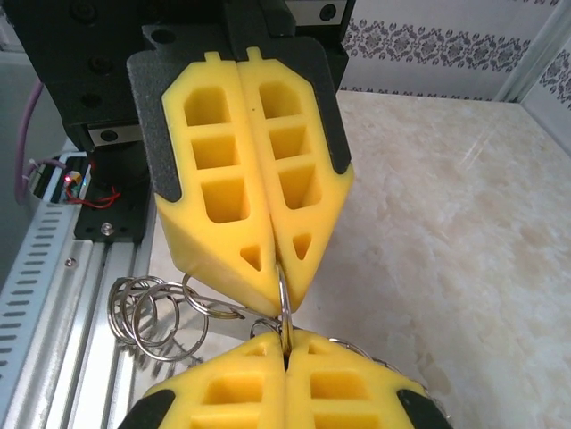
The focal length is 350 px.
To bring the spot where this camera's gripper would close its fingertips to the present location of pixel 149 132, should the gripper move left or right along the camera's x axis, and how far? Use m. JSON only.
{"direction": "left", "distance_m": 0.032}

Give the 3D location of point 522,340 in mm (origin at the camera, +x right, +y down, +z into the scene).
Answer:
(257, 133, 377)

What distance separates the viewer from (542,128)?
68.9 cm

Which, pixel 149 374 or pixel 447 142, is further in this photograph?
pixel 447 142

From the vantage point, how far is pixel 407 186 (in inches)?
20.28

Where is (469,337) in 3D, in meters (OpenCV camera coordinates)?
(0.196, 0.127, 0.371)

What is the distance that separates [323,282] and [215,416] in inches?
13.27

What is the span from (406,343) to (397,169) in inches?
10.84

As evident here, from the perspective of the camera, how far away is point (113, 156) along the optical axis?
37.6cm

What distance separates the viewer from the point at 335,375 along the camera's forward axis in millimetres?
70

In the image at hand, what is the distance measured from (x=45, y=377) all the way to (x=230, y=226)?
12.14 inches

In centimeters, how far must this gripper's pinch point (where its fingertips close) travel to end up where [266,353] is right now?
1.5

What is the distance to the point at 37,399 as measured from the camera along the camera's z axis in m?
0.279

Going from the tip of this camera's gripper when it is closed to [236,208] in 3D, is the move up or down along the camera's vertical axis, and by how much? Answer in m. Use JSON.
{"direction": "up", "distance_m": 0.038}

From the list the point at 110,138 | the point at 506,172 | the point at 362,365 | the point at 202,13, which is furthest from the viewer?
the point at 506,172

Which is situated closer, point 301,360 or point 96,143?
point 301,360

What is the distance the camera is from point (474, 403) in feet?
1.074

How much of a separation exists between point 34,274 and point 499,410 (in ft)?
1.533

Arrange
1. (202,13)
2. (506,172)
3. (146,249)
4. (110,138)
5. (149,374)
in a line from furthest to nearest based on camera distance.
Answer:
(506,172), (146,249), (149,374), (110,138), (202,13)

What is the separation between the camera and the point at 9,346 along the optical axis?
0.984 feet

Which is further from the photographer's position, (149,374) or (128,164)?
(128,164)

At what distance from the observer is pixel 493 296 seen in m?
0.410

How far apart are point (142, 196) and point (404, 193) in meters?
0.353

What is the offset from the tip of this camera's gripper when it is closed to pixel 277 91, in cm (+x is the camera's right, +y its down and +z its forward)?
(-0.3, -7.0, 0.2)

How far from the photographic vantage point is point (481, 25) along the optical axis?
26.55 inches

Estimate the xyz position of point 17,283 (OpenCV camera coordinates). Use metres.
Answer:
(-0.259, 0.063, 0.336)

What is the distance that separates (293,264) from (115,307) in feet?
1.000
